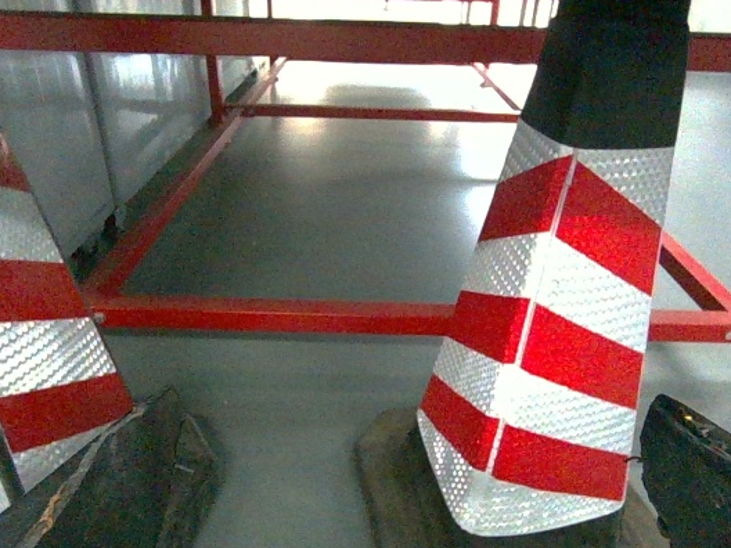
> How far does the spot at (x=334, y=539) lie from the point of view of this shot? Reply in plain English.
About 69.7 cm.
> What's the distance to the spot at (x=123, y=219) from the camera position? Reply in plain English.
Around 141.0 cm.
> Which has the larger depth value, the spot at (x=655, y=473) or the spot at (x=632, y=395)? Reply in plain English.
It would be the spot at (x=632, y=395).
